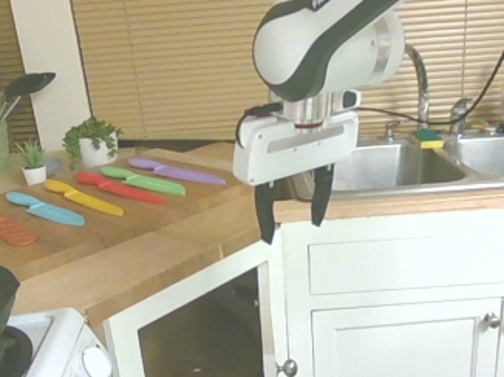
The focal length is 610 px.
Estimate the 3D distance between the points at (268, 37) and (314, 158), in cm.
23.7
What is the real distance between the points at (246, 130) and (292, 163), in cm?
8.6
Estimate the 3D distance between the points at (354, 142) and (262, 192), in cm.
15.9
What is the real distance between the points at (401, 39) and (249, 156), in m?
0.224
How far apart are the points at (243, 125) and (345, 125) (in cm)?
16.9
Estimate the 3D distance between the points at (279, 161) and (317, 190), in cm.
11.1
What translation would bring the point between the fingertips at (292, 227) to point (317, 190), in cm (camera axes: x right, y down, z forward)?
3.6, -5.3, -0.2
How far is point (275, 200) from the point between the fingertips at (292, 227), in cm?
7.4
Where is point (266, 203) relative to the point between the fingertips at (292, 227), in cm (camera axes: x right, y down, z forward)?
-3.9, -3.3, -6.2
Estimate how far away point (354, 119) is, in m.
0.847
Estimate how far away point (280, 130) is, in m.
0.778
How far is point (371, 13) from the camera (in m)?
0.553
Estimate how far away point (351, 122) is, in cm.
85.0
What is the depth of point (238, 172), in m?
0.781
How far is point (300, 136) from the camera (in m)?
0.808
